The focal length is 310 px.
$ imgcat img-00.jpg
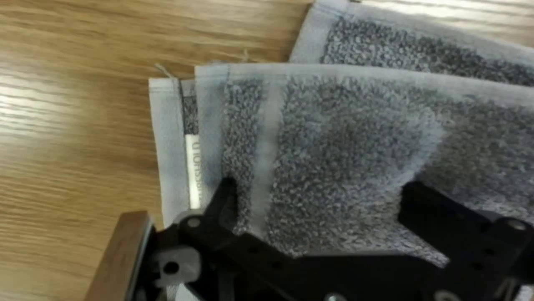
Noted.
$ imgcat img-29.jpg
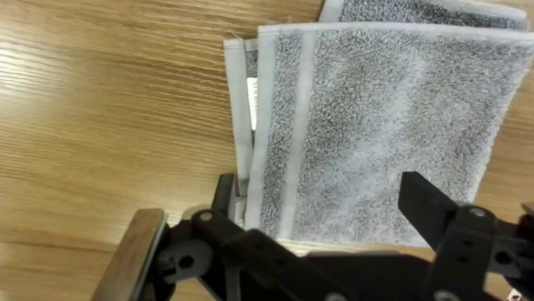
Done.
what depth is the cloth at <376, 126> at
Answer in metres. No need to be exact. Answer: roughly 0.24 m
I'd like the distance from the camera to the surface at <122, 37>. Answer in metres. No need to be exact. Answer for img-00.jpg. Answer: roughly 0.15 m
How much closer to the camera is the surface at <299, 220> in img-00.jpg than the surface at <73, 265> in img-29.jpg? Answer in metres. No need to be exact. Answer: 0.16 m
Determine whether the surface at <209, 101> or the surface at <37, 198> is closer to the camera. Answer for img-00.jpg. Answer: the surface at <209, 101>
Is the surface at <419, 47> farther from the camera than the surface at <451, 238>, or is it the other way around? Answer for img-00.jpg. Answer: the surface at <419, 47>
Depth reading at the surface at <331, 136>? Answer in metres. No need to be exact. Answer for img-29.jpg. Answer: roughly 0.25 m
